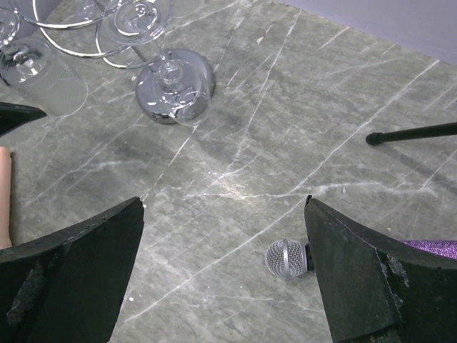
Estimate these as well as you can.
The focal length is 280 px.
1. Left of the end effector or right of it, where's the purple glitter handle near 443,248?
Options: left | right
right
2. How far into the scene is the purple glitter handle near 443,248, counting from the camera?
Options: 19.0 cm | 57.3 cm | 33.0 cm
33.0 cm
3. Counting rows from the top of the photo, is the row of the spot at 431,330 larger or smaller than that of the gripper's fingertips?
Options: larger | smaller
larger
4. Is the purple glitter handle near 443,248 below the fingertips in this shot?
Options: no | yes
yes
